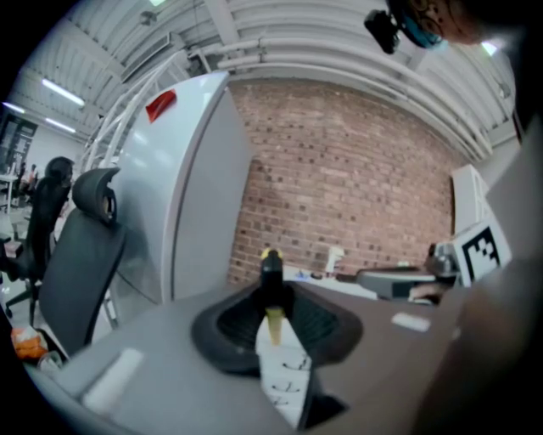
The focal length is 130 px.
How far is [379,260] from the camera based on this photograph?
2.391 feet

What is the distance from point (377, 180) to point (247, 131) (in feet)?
3.503

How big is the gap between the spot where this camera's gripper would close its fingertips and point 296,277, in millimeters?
599

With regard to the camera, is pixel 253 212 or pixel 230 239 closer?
pixel 230 239

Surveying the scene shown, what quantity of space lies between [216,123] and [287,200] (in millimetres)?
591

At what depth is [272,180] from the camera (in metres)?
0.856

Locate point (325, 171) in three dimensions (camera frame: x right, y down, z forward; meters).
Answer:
(0.362, -0.318, 0.816)

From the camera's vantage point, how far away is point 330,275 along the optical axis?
650 mm

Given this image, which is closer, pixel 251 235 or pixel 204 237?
pixel 204 237

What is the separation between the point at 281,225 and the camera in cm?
82.9

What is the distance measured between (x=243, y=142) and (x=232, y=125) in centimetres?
15.9

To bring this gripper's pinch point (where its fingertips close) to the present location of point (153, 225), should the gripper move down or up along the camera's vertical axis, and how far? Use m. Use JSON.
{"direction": "up", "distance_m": 0.031}

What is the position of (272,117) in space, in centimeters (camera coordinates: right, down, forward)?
(0.1, -81.7, 89.1)

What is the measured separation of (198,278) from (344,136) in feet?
4.189

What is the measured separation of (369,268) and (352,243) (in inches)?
9.17

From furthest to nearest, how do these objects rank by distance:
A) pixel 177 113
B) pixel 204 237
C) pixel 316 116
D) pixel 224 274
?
pixel 316 116 → pixel 224 274 → pixel 204 237 → pixel 177 113

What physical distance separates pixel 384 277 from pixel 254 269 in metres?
0.815

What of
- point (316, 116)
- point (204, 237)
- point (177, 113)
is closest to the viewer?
point (177, 113)

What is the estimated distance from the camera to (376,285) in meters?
0.122

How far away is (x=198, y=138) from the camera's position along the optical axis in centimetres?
32.1

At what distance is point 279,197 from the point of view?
84.3cm

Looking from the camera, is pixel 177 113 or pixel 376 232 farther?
pixel 376 232

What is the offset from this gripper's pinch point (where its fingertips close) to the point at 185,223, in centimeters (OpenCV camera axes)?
(-28.0, -3.6, 24.4)

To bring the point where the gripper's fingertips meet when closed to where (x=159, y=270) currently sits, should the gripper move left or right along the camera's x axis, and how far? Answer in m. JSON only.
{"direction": "left", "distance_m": 0.321}

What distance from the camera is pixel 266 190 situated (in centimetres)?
85.6

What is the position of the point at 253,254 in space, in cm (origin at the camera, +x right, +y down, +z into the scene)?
(-13.1, 25.1, 83.9)

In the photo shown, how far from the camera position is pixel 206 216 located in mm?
466
